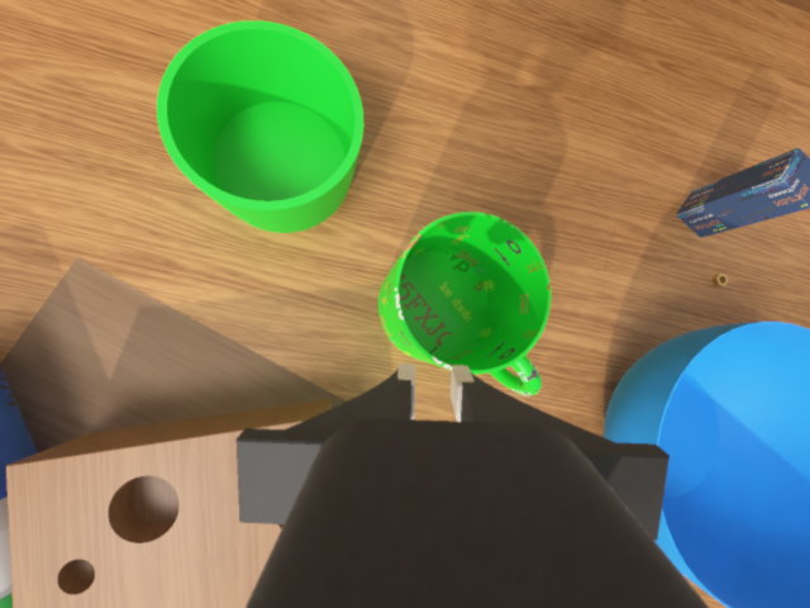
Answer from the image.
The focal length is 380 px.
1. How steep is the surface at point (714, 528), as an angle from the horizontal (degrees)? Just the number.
54
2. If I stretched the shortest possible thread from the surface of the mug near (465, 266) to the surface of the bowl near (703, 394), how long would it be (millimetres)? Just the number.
63
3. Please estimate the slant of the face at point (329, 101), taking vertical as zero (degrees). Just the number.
5
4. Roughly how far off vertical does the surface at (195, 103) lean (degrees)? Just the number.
4
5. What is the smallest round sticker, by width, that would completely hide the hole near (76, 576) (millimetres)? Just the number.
16
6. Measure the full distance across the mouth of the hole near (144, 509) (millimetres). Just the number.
32
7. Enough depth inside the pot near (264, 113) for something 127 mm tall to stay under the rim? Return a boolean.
False
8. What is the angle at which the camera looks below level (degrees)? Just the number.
79
